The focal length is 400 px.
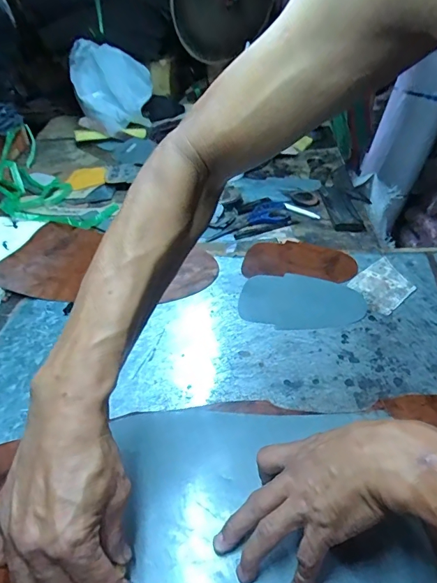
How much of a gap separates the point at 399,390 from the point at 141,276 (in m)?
0.30

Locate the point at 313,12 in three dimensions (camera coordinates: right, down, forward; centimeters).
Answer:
(5.6, -16.5, 23.4)

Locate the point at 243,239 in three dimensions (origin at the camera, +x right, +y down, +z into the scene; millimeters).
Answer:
(44, -92, 708)

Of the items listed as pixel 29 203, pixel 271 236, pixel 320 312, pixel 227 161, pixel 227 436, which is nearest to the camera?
pixel 227 161

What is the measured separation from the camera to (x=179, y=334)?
51.3 cm

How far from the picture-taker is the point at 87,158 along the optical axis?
1.05 meters

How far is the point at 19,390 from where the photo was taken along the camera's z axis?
18.27 inches

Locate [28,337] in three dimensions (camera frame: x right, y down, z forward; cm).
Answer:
(-24.6, 6.0, 52.9)

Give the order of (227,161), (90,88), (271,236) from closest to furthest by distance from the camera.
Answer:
(227,161) → (271,236) → (90,88)

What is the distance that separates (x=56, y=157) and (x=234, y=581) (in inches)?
40.62

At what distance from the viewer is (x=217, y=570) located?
31.9cm

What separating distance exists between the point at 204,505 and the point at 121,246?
0.23 meters

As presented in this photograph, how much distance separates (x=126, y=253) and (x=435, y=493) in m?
0.26

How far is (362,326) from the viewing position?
1.641 feet

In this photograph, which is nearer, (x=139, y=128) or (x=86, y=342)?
(x=86, y=342)

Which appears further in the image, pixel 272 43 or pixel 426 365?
pixel 426 365

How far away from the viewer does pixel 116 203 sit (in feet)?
2.75

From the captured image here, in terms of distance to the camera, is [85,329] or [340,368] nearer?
[85,329]

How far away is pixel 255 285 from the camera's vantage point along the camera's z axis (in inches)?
22.81

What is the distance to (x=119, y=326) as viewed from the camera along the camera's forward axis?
0.29 meters

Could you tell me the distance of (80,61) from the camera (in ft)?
3.64

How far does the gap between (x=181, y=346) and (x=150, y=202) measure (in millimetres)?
228

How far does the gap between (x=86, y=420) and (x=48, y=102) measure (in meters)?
1.40
